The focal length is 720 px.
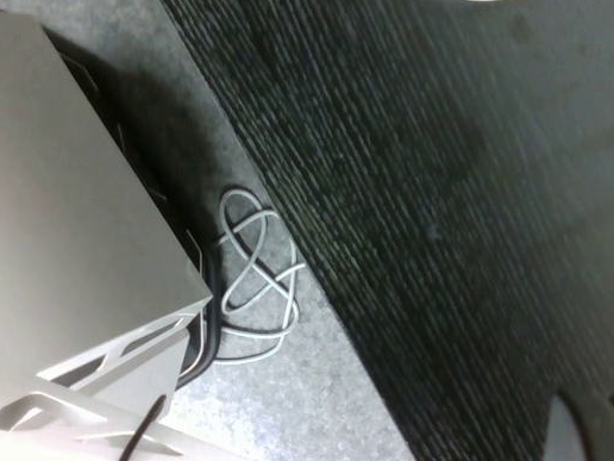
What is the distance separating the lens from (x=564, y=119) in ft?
1.265

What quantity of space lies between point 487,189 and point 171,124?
1.006 metres

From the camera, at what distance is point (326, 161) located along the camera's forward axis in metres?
0.381

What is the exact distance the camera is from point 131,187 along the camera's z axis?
1.072m

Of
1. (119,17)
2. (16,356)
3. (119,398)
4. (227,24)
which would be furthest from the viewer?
(119,17)

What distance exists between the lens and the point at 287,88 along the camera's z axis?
37.7 cm

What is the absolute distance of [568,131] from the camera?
15.20 inches

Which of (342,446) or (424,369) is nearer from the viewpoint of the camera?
(424,369)

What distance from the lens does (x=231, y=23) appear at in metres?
0.374

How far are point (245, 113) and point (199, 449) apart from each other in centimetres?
20.2

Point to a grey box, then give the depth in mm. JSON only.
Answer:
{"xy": [45, 220], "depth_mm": 788}

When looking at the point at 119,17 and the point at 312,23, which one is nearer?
the point at 312,23

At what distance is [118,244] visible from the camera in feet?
2.973

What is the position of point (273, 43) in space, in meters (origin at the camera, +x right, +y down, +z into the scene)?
(-0.018, -0.097, 0.376)

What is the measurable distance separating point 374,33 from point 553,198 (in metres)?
0.130

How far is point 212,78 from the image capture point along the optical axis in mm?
375

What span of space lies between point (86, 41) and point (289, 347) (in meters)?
0.685

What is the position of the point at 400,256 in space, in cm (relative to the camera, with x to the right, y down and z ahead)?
(5.0, 1.4, 38.5)
